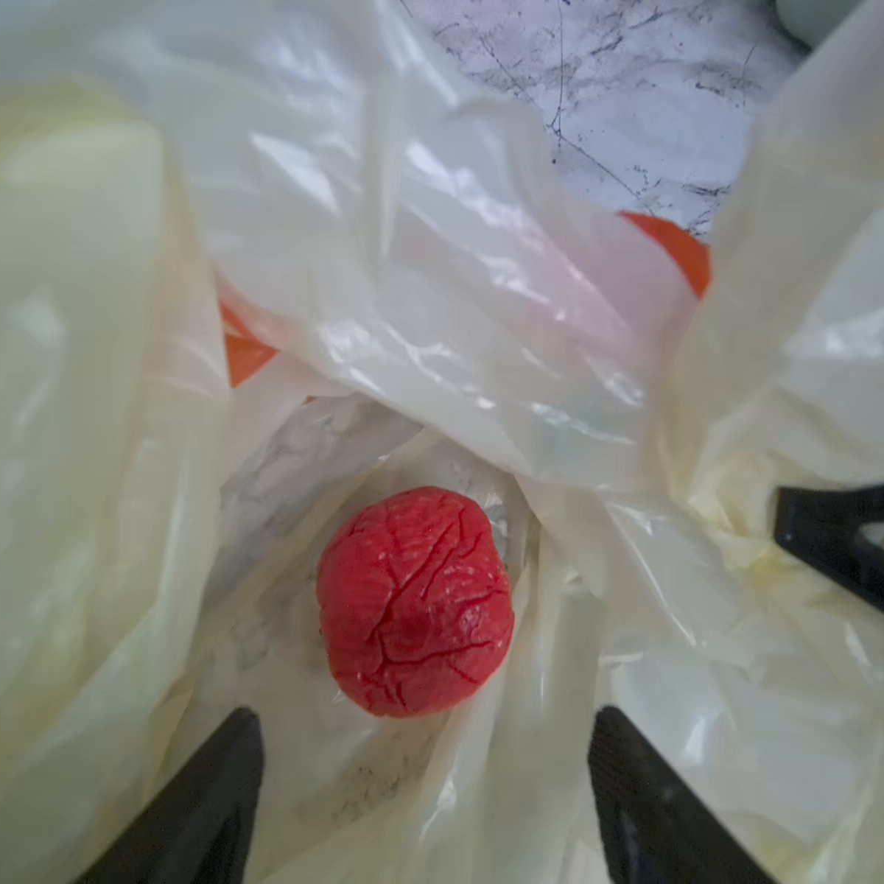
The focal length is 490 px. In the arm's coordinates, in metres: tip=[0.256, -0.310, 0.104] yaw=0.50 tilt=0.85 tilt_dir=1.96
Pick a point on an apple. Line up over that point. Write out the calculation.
Apple: pixel (412, 602)
Going straight down, the gripper lands at: (396, 707)
Gap right in the picture ≈ 0.004 m
Gap up in the picture ≈ 0.026 m
Picture right, in the arm's axes = (cos(yaw), sin(yaw)) = (cos(0.50), sin(0.50)) = (0.878, 0.479)
Picture up, in the arm's axes = (-sin(yaw), cos(yaw)) = (-0.479, 0.878)
Move = gap right × picture right + gap up × picture up = 0.004 × (0.878, 0.479) + 0.026 × (-0.479, 0.878) = (-0.009, 0.025) m
New position = tip + move = (0.256, -0.310) + (-0.009, 0.025) = (0.247, -0.285) m
Distance to move = √((-0.009)² + 0.025²) = 0.027 m
Lined up before moving (within 0.02 m)? 0.027 ≥ 0.02, so no
